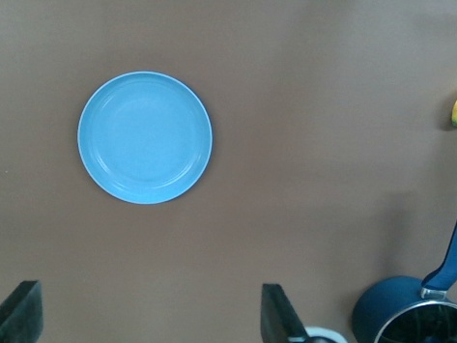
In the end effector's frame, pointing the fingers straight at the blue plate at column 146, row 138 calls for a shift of 0.036m to the left and 0.039m up.
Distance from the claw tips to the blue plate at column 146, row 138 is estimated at 0.415m.
